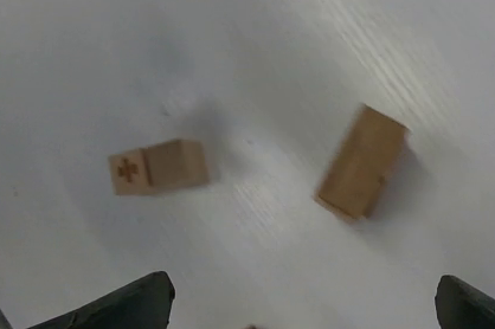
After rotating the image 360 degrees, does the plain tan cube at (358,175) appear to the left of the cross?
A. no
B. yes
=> A
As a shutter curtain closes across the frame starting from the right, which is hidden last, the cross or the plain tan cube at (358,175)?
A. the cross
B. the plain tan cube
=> A
